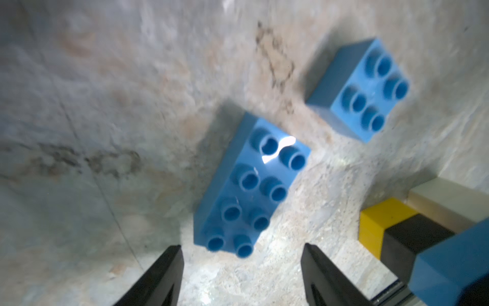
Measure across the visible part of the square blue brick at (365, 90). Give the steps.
Physical size ≈ 3.6 cm
Opposite edges: (329, 65), (391, 109)
Size in pixels = √((391 − 329)² + (109 − 65)²) = 76 px
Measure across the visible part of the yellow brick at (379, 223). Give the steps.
Physical size ≈ 4.2 cm
Opposite edges: (363, 244), (399, 200)
Size in pixels = √((399 − 363)² + (244 − 200)²) = 57 px
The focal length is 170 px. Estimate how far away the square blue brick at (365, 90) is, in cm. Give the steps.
Distance from the camera = focal length × physical size / size in pixels = 170 × 3.6 / 76 = 8.1 cm
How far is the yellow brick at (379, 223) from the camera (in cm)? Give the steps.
Distance from the camera = focal length × physical size / size in pixels = 170 × 4.2 / 57 = 12.5 cm
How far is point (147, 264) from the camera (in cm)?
10.0
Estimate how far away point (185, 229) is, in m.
0.10
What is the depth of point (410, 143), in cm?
12.2
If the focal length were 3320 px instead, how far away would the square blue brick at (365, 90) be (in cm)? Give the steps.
Distance from the camera = focal length × physical size / size in pixels = 3320 × 3.6 / 76 = 157.3 cm
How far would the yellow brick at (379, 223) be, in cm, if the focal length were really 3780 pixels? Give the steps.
Distance from the camera = focal length × physical size / size in pixels = 3780 × 4.2 / 57 = 278.5 cm
